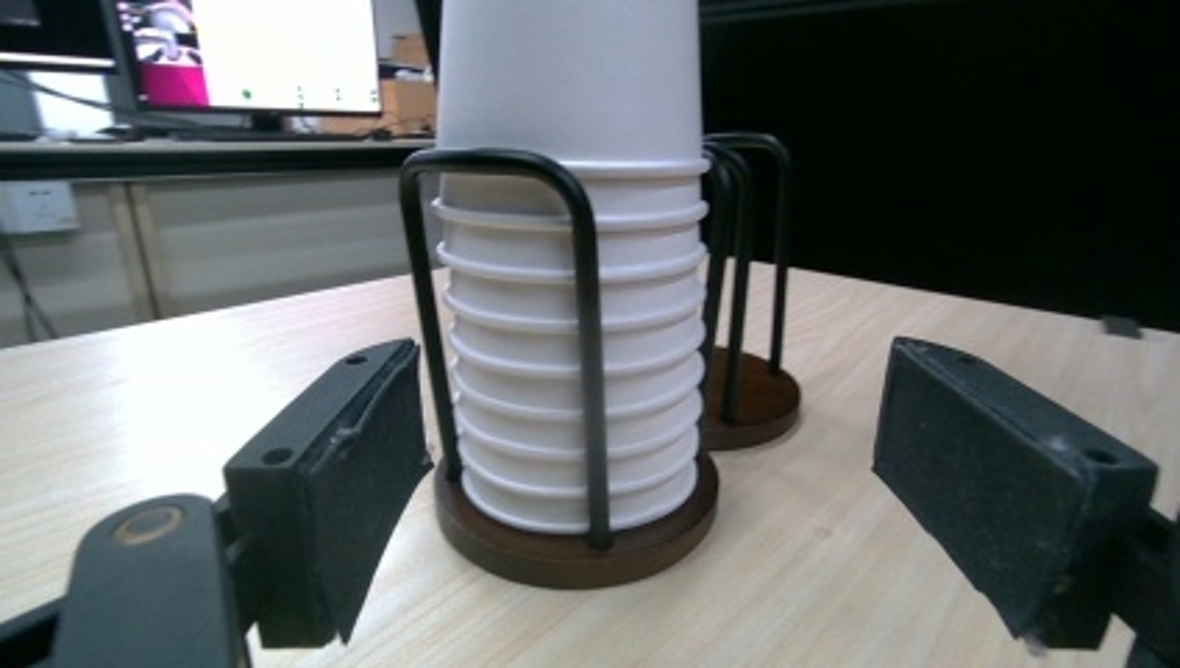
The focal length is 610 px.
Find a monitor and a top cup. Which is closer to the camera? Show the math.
Monitor: at (268, 59), depth ≈ 145.8 cm
Top cup: at (566, 76), depth ≈ 15.1 cm
Compare the depths: 15.1 < 145.8
Closer: top cup
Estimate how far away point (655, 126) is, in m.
0.162
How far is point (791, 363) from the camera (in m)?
0.371
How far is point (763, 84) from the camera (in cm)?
84.0
